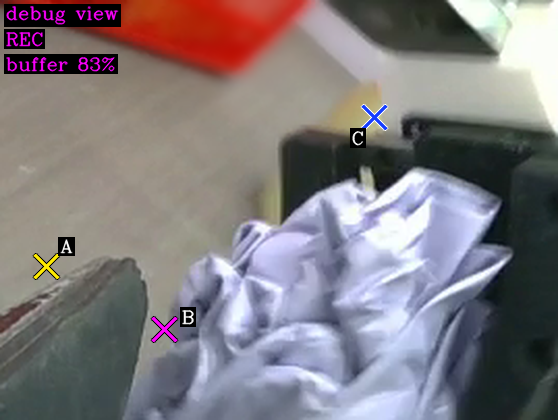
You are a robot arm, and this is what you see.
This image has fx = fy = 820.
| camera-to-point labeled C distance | 517 mm |
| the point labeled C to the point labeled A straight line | 213 mm |
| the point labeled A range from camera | 475 mm |
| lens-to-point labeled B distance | 490 mm |
